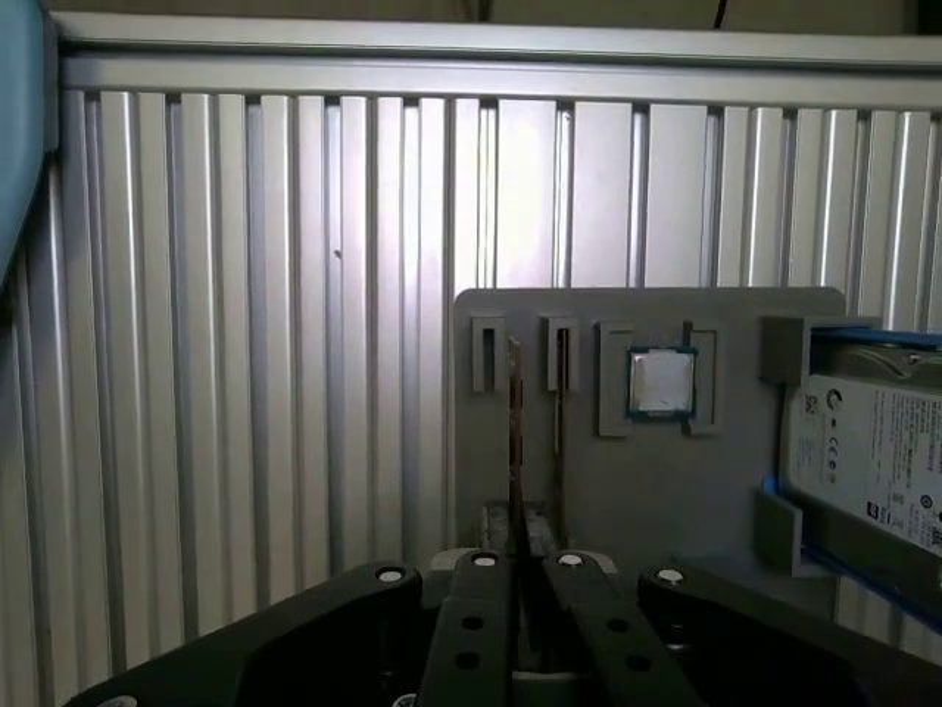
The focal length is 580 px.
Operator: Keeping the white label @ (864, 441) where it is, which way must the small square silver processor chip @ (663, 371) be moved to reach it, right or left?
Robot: right
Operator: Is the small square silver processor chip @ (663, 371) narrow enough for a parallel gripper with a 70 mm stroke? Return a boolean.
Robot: True
